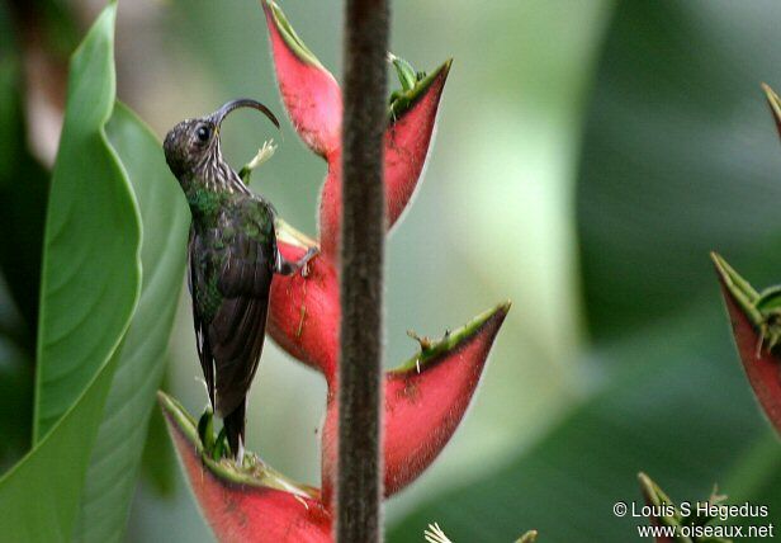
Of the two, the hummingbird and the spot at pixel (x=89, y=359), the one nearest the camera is the hummingbird.
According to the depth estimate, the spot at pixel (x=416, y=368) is 505mm from the camera.
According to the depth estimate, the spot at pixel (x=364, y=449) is 436mm from the camera.
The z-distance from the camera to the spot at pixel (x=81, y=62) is 700mm.
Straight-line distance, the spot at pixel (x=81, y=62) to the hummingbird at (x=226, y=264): 170mm.
